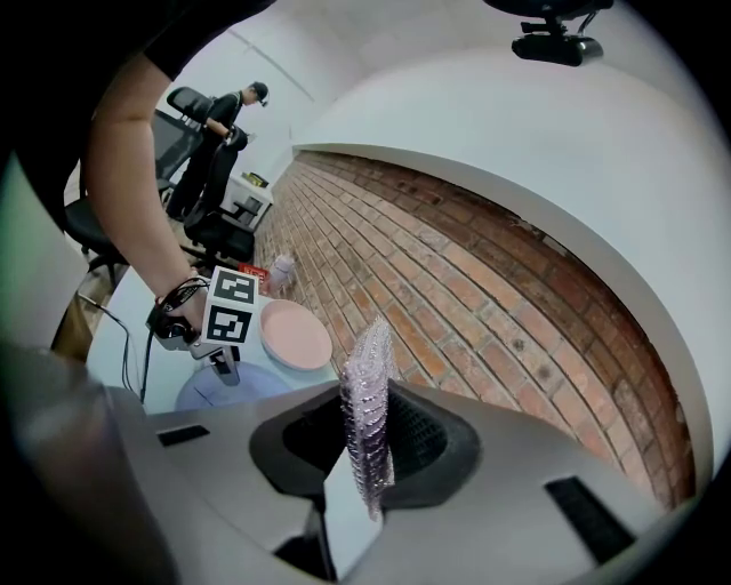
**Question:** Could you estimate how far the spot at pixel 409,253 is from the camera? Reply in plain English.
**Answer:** The camera is 20.3 inches from the spot at pixel 409,253.

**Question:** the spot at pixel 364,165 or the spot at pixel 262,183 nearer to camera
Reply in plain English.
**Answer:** The spot at pixel 364,165 is closer.

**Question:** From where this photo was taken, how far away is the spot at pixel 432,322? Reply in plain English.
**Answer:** I'd estimate 16.7 inches.

